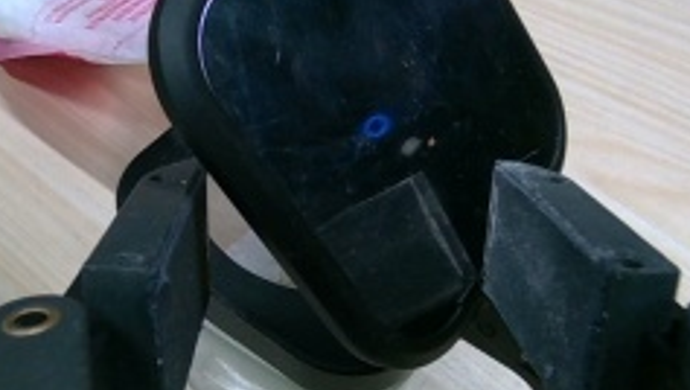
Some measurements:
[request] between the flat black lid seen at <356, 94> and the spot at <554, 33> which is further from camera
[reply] The spot at <554, 33>.
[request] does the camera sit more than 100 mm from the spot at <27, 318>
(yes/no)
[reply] No.
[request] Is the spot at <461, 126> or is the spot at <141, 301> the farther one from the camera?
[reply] The spot at <461, 126>.
